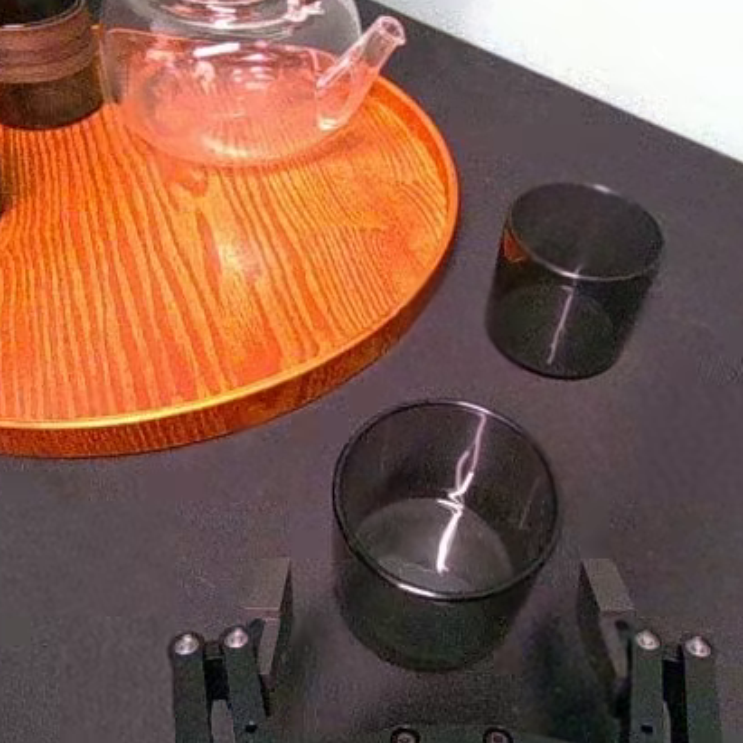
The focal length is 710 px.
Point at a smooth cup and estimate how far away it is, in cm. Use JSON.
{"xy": [445, 490], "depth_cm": 25.3}
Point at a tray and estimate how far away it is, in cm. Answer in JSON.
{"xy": [156, 300], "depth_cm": 31.6}
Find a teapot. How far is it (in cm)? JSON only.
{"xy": [235, 53], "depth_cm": 34.4}
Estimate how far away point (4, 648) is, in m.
0.217
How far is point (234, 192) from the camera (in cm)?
37.4
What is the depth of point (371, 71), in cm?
35.5
